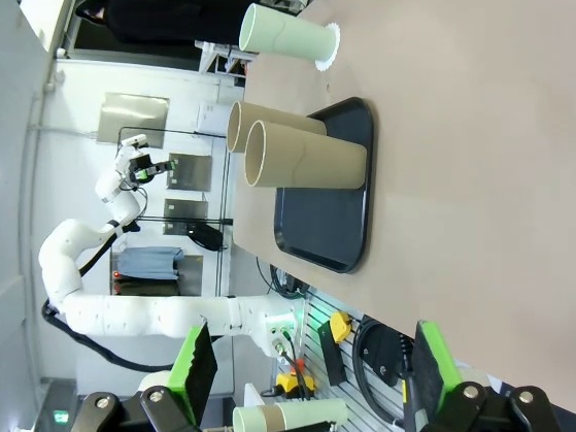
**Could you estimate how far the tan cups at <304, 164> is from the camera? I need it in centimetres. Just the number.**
46.3

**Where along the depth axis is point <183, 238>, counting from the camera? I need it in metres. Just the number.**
4.306

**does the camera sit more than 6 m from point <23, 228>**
No.

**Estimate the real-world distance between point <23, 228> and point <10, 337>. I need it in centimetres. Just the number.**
121.8

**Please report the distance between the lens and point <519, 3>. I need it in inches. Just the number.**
10.7

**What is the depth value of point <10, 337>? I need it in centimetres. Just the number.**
300.8

